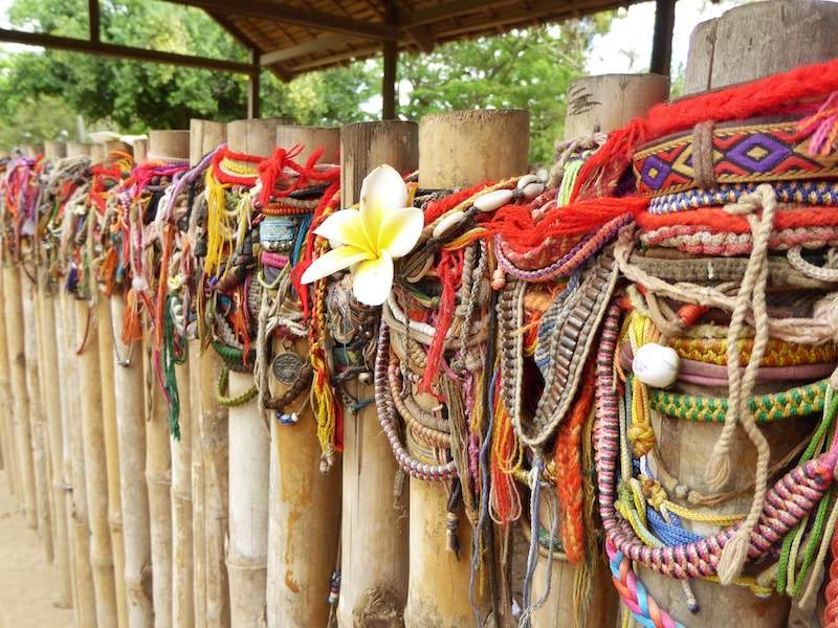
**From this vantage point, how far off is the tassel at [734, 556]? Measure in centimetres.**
50

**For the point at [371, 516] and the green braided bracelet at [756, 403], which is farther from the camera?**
point at [371, 516]

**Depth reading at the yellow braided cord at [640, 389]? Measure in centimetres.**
53

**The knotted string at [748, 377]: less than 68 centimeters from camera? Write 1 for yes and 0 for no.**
1

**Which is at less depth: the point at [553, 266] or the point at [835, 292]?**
point at [835, 292]

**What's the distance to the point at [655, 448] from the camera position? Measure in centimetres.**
54

